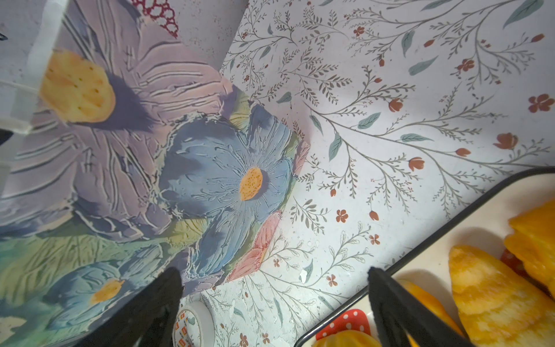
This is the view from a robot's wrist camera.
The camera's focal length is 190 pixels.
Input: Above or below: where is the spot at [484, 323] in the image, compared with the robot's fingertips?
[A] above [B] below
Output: B
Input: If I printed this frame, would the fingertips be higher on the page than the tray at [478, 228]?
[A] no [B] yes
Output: A
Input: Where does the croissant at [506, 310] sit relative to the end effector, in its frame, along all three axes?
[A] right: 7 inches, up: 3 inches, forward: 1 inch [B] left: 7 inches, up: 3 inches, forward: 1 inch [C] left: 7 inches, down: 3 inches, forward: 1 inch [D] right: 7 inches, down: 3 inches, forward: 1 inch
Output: D
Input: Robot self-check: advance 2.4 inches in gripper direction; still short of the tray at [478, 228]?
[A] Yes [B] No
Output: A
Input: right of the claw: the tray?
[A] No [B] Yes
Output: B
